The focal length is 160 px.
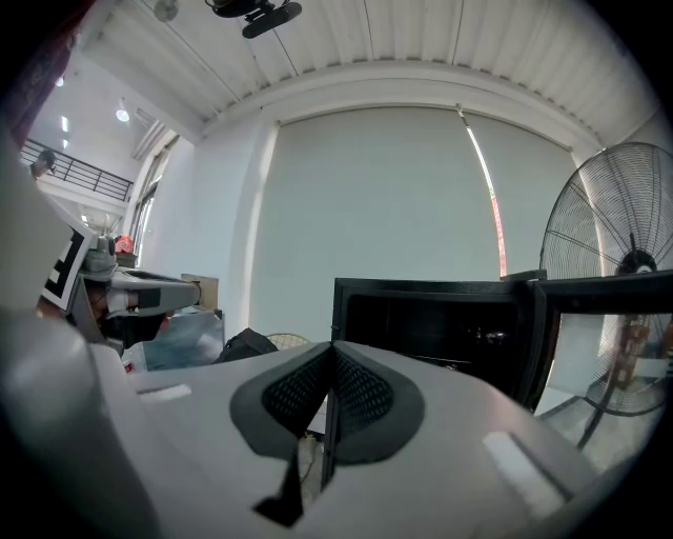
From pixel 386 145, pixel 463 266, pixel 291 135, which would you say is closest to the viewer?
pixel 463 266

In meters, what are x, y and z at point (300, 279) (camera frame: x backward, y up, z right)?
(-1.069, -0.103, -0.230)

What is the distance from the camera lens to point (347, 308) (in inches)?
13.55

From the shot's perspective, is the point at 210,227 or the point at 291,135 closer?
the point at 210,227

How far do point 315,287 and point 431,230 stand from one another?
2.724 ft

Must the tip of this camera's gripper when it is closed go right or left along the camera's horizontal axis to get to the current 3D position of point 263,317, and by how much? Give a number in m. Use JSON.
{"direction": "left", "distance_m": 0.525}

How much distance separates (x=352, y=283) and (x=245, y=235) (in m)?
1.082

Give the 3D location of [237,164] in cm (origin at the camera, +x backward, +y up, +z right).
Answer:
(-107.8, 83.1, -80.6)

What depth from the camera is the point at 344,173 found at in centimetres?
106.6

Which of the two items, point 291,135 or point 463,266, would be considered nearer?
point 463,266

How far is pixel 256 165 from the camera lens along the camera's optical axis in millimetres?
1139

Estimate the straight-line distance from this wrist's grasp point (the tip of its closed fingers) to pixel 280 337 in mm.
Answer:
913

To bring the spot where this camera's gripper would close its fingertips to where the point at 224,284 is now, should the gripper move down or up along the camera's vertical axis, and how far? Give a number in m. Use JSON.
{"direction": "down", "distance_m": 0.088}

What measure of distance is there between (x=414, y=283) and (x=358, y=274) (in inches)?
27.59

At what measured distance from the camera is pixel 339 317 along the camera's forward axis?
1.149ft

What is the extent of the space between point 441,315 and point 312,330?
784 millimetres

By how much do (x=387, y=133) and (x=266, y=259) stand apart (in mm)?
1380

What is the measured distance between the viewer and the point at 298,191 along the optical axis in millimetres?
1145

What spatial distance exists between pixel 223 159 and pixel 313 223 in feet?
3.666

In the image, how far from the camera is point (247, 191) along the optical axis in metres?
1.092

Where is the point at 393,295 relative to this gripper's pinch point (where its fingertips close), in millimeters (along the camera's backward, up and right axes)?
(-188, -7, 123)

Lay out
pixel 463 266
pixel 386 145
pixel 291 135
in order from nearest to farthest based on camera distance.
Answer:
pixel 463 266
pixel 386 145
pixel 291 135

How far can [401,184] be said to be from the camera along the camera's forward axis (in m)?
0.961

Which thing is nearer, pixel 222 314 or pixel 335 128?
pixel 222 314

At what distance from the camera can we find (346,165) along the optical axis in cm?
106.8

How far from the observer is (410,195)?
3.083ft

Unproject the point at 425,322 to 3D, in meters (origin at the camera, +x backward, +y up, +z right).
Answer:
(-0.511, -0.211, 0.331)
